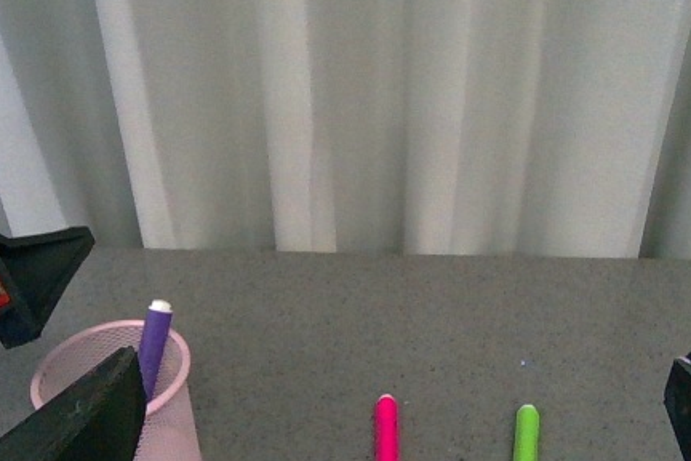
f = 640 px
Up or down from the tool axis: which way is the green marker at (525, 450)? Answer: It's down.
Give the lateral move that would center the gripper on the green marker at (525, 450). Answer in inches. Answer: Looks like 4.4 in to the right.
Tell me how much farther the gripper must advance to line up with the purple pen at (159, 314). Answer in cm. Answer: That'd be 16.8 cm.
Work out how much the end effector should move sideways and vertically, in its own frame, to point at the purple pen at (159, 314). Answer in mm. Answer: It's 97 mm to the left and 120 mm down.
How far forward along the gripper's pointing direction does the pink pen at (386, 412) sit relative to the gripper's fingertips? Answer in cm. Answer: Looks like 25.0 cm.
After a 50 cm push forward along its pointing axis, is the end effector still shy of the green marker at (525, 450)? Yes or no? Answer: no
